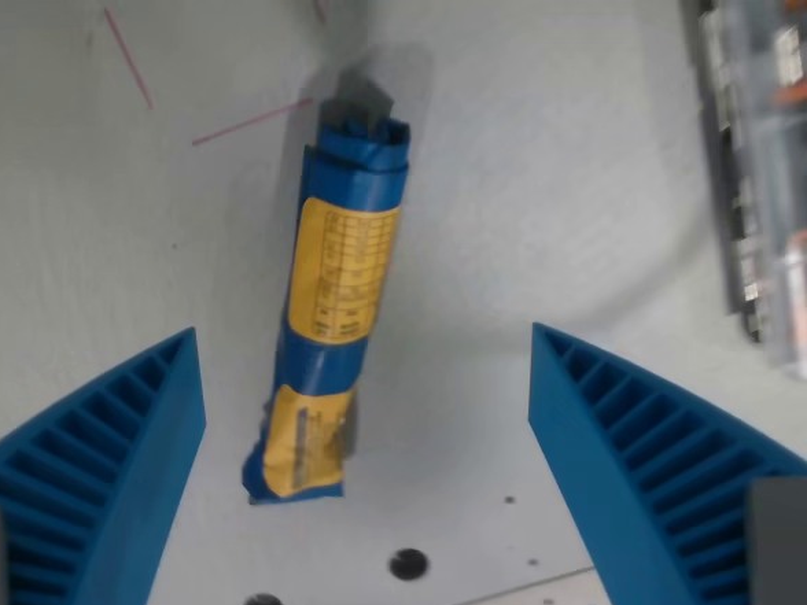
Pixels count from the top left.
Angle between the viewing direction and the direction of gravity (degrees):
24°
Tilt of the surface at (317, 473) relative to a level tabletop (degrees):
27°
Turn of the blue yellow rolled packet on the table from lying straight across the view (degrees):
79°
